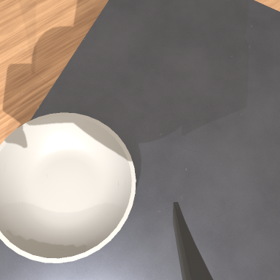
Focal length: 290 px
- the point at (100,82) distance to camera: 25.3 cm
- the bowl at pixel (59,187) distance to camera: 22.3 cm
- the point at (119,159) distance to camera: 21.9 cm
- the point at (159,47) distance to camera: 26.6 cm
